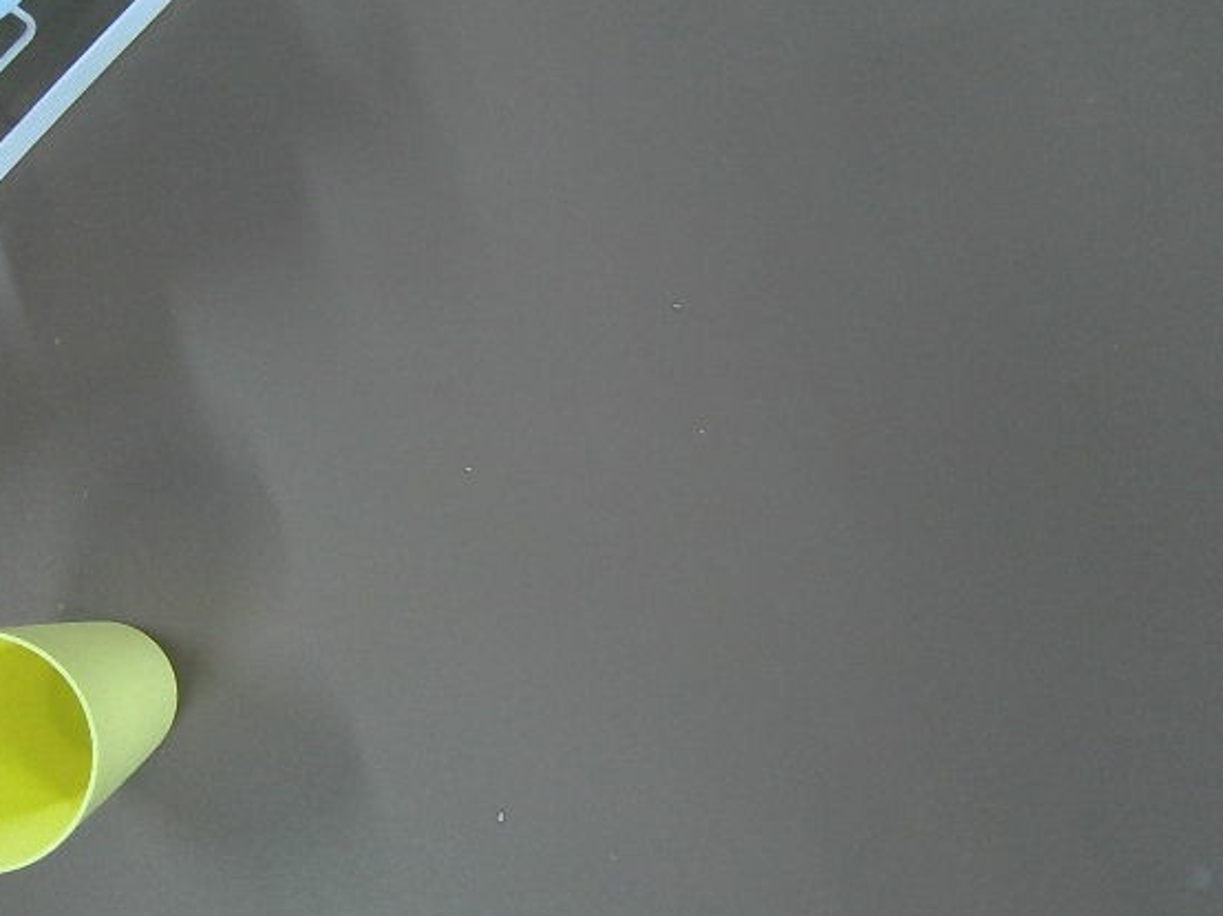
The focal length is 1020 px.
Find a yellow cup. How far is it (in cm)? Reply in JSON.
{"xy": [14, 727], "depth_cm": 37.8}
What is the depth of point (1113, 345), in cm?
38.6
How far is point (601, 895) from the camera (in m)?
0.391
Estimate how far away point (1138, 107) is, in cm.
38.5
